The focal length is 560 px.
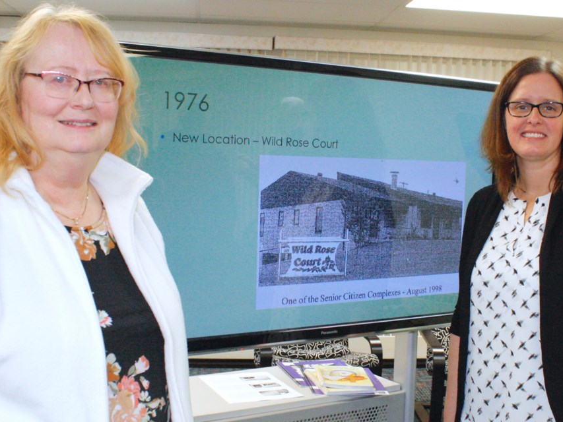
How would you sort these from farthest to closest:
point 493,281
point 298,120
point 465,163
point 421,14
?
point 421,14, point 465,163, point 298,120, point 493,281

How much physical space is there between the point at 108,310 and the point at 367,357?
2.74 meters

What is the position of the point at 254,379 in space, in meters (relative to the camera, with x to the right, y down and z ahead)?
(-0.10, 0.62, 2.03)

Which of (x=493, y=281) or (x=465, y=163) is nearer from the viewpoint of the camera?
(x=493, y=281)

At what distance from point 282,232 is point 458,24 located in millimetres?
3972

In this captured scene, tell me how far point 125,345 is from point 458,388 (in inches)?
43.5

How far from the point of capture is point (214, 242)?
182 centimetres

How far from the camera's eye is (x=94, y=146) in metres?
1.17

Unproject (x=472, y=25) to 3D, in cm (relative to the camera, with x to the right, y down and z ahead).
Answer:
(177, -172, 510)

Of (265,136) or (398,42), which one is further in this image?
(398,42)

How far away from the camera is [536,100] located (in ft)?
5.35

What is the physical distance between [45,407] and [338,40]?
4.68 m

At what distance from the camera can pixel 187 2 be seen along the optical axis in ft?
14.7

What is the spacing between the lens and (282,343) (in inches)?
76.6

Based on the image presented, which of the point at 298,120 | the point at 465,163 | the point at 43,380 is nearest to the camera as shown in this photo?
the point at 43,380

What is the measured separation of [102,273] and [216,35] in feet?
14.2

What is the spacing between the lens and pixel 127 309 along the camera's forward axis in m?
1.18

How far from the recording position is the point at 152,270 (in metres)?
1.26

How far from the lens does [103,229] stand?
1.26 m

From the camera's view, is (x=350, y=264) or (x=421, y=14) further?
(x=421, y=14)

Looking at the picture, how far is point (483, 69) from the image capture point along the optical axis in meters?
5.51

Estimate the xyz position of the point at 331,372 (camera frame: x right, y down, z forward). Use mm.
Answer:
(181, 589, 2024)

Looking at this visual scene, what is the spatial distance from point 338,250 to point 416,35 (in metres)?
4.04
